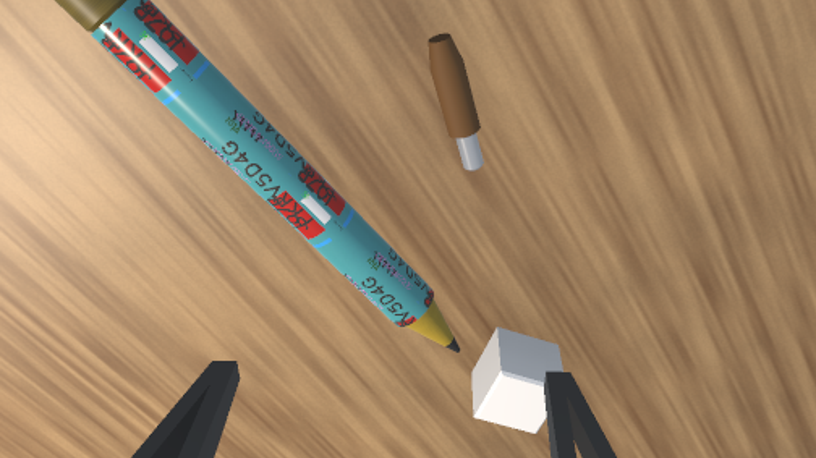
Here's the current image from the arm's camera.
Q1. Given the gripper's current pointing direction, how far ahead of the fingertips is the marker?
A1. 2.7 in

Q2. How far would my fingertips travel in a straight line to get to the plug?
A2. 3.1 in

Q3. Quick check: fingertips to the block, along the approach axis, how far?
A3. 2.5 in

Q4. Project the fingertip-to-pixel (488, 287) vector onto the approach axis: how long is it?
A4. 3.3 in

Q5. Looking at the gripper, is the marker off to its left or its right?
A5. left

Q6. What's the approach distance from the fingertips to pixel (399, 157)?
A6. 3.3 in

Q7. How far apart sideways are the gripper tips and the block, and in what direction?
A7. right: 1.1 in

